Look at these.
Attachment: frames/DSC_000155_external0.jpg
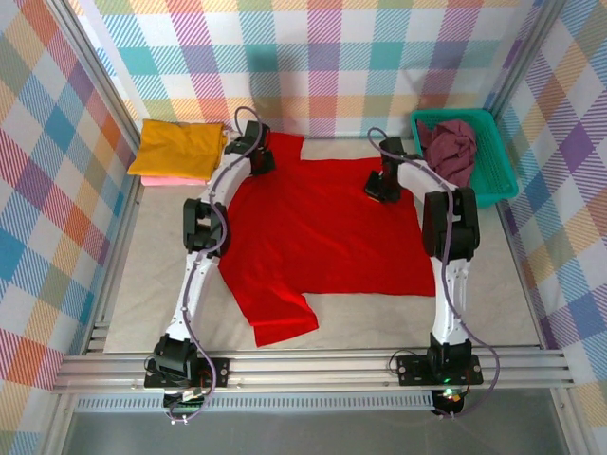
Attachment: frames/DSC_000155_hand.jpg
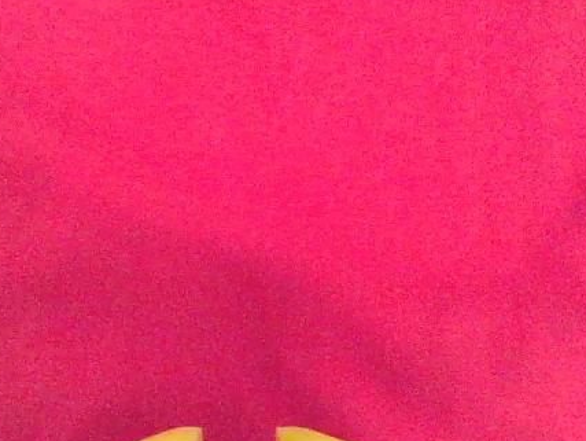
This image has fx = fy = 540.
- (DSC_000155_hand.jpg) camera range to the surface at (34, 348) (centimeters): 10
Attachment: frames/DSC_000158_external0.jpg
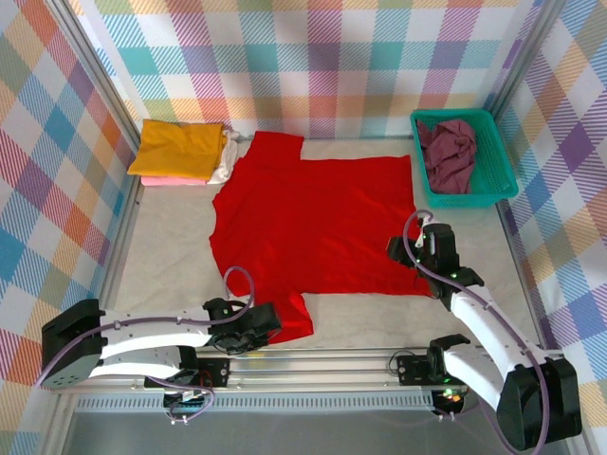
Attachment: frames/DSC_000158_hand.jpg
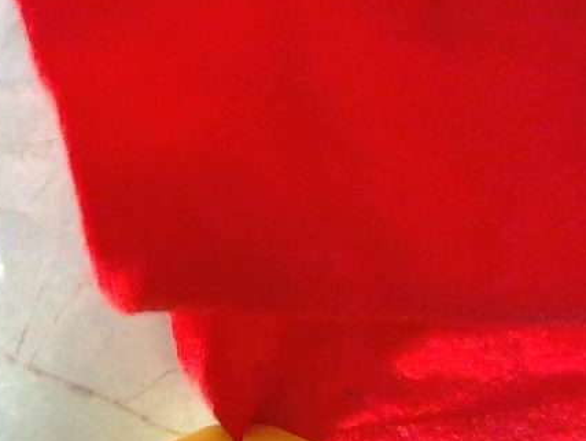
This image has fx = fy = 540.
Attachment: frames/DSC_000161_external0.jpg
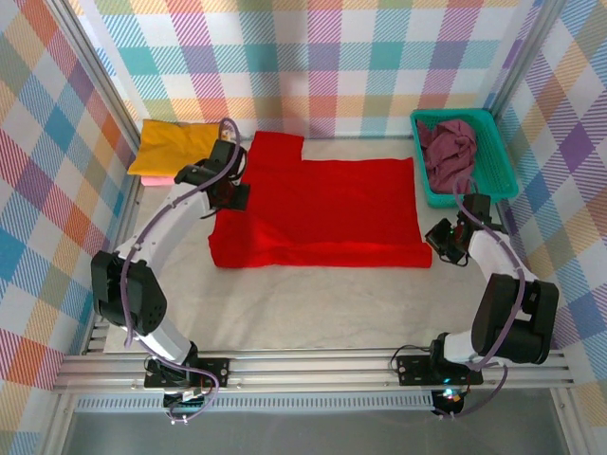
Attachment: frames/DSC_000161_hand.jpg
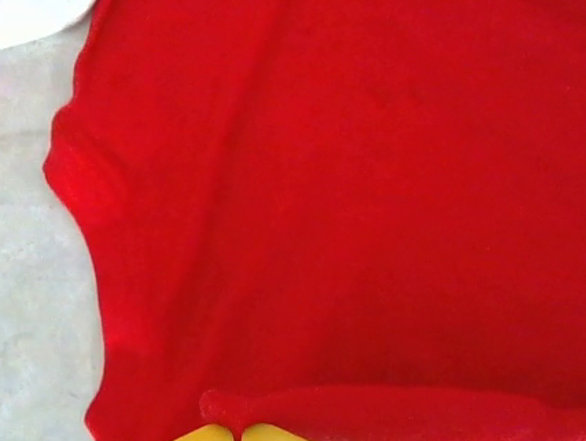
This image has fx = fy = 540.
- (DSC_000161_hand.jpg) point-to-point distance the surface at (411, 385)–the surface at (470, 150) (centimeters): 11
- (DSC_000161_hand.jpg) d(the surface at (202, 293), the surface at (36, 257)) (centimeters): 9
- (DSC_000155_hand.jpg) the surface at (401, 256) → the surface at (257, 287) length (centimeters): 3
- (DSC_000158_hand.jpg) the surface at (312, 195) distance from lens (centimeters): 8
